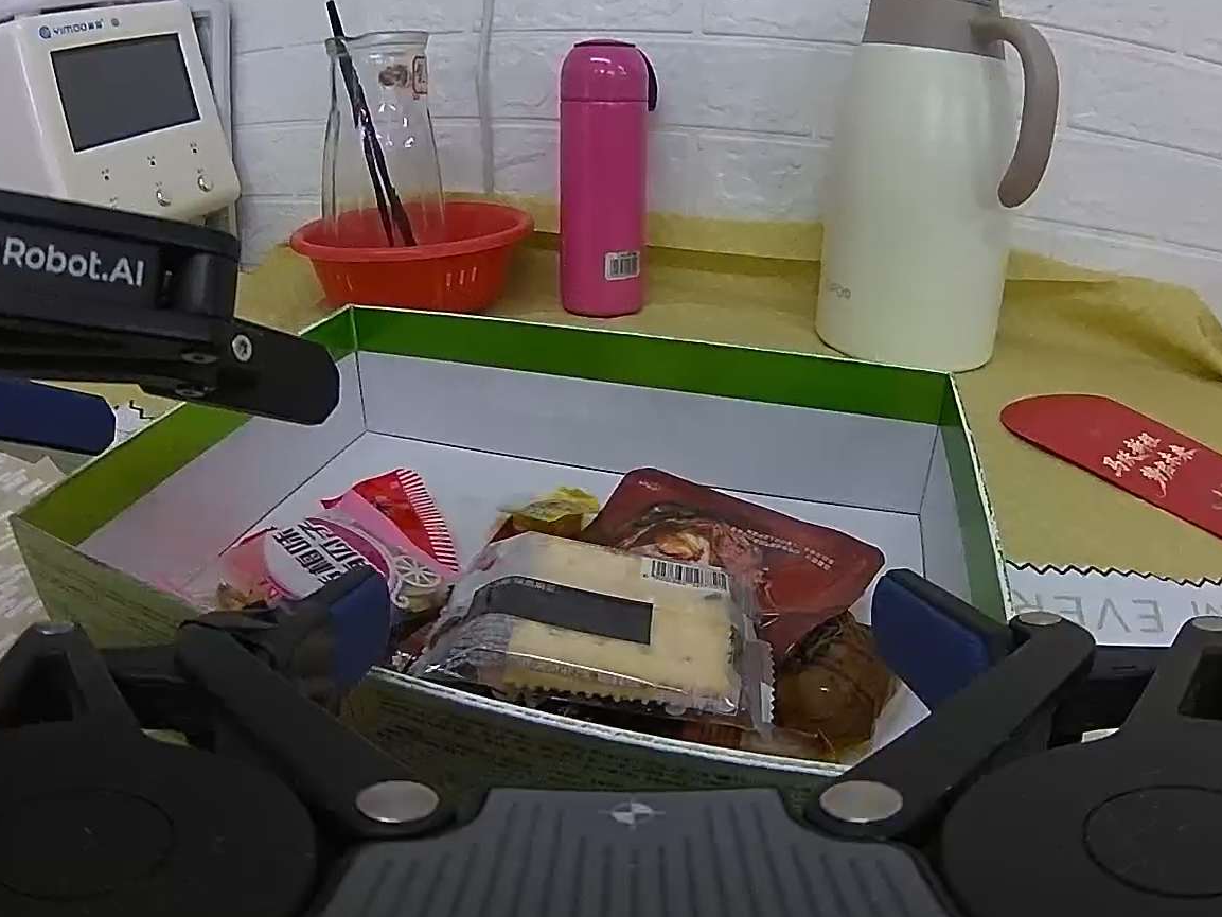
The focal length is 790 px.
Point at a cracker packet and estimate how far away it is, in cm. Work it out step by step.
Pixel: (546, 615)
Edge pixels: (450, 601), (771, 664)
Size in the image = sqrt((771 - 450)**2 + (664 - 601)**2) = 327 px
True size ~ 8.7 cm
Distance = focal length * true size / size in the image = 790 * 8.7 / 327 = 21.0 cm
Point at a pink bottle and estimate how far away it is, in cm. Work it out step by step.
Pixel: (605, 74)
Edge pixels: (560, 178), (645, 178)
Size in the image = 645 - 560 = 85 px
True size ~ 6.2 cm
Distance = focal length * true size / size in the image = 790 * 6.2 / 85 = 57.6 cm
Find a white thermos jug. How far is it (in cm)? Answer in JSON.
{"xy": [928, 160], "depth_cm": 45.4}
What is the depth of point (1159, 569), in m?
0.287
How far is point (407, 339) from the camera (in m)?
0.366
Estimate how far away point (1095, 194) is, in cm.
53.4
